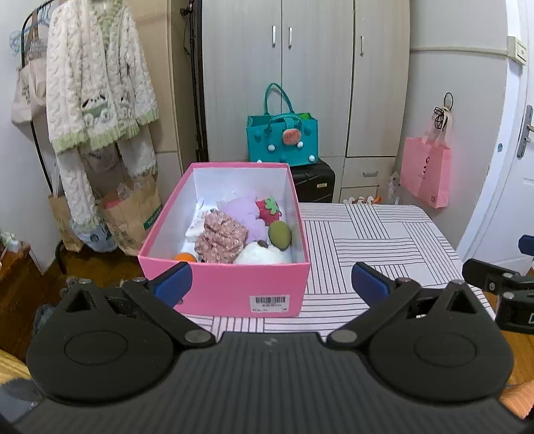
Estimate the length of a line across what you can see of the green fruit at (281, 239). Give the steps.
Actual size ≈ 5.6 cm
Endpoints: (276, 221), (284, 251)
Size in the image = √((284 − 276)² + (251 − 221)²) = 31 px
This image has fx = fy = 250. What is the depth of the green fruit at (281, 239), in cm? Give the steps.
Depth = focal length × actual size / size in the image = 250 × 5.6 / 31 = 45.2 cm
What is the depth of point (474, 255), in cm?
84.2
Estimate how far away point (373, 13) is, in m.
0.861
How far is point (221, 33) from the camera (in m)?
0.864
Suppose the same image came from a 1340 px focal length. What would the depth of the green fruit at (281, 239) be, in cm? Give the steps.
Depth = focal length × actual size / size in the image = 1340 × 5.6 / 31 = 242.1 cm
